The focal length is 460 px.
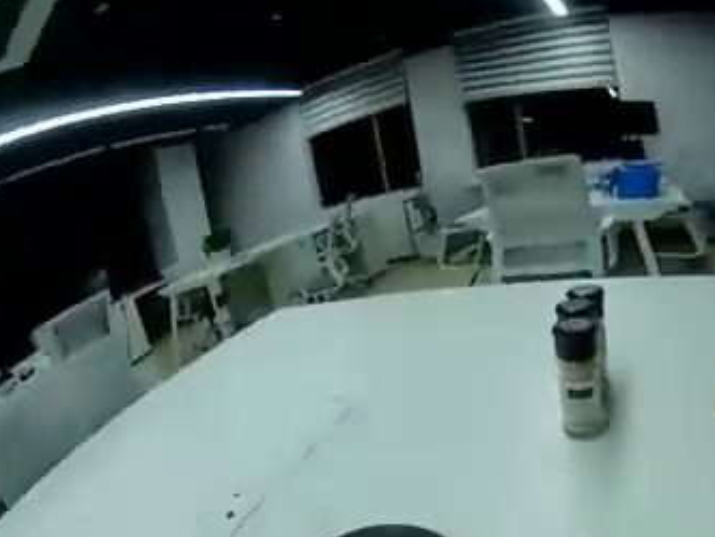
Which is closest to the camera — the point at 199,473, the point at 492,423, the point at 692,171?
the point at 492,423

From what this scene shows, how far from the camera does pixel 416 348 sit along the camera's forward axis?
697mm

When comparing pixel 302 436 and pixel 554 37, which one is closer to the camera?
pixel 302 436

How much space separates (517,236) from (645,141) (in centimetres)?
253.3

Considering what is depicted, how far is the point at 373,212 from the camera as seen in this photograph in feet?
15.663

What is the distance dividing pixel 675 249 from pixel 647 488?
6.661 feet

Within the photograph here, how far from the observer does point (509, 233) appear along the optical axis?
1.891m

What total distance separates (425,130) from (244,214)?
262.6 centimetres

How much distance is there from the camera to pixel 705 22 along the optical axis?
273.2 cm

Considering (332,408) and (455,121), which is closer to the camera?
(332,408)

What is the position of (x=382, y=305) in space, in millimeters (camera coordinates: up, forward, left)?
(-81, 1004, -55)

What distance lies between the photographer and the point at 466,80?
4178 mm

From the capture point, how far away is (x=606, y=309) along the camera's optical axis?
2.083 feet

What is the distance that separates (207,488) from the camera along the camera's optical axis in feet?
1.555

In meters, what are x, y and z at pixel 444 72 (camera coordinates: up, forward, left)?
(2.024, 4.299, -0.726)

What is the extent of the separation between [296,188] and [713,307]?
16.832 ft

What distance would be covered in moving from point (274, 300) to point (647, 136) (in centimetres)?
358.7

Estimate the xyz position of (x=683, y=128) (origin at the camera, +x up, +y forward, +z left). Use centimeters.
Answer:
(141.2, 309.9, -264.5)

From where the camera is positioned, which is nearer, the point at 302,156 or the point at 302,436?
the point at 302,436

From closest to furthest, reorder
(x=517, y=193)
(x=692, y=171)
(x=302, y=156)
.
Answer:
(x=517, y=193) → (x=692, y=171) → (x=302, y=156)

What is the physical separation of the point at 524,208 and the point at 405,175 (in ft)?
9.957

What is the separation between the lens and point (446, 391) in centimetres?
52.7

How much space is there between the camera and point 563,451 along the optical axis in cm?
34.8
